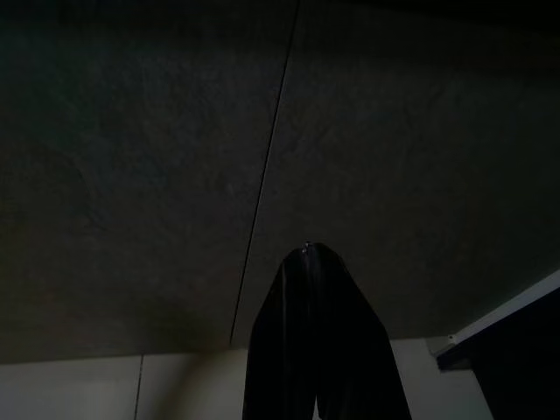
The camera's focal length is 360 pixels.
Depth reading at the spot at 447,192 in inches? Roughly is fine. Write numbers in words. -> Sixteen inches.
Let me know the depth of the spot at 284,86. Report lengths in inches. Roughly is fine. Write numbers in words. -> Eleven inches.
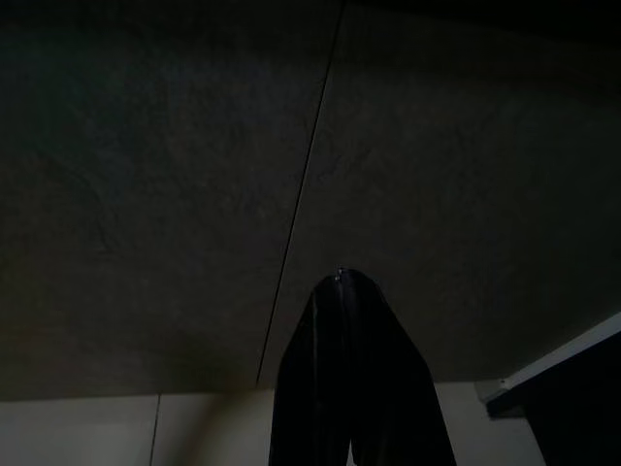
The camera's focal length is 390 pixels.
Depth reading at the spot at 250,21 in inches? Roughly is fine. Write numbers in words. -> Nine inches.
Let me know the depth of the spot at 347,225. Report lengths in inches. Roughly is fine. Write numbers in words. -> Fifteen inches.
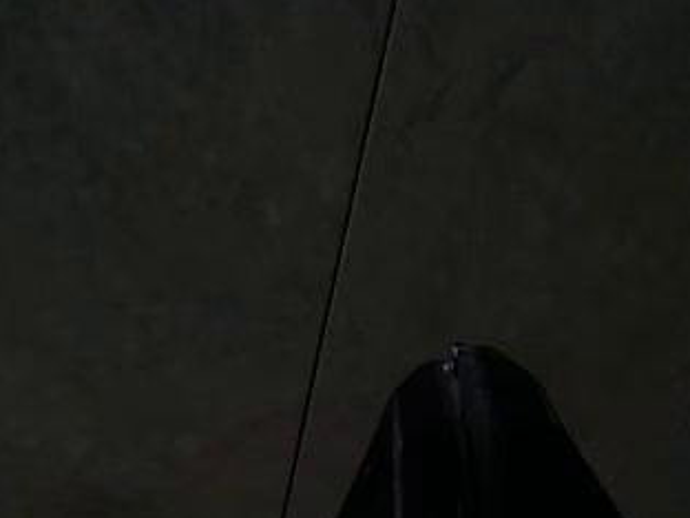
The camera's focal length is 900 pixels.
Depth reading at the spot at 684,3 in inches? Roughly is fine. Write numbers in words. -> Eleven inches.
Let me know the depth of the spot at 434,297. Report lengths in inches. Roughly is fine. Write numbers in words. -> Sixteen inches.
